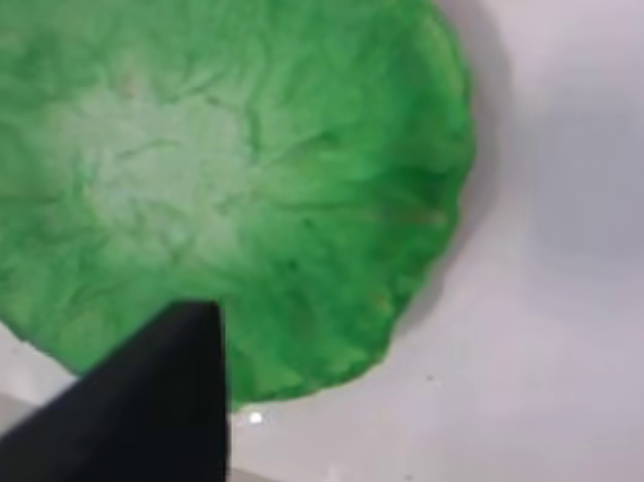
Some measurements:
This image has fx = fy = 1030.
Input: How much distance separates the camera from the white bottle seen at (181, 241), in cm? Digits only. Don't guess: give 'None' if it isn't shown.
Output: None
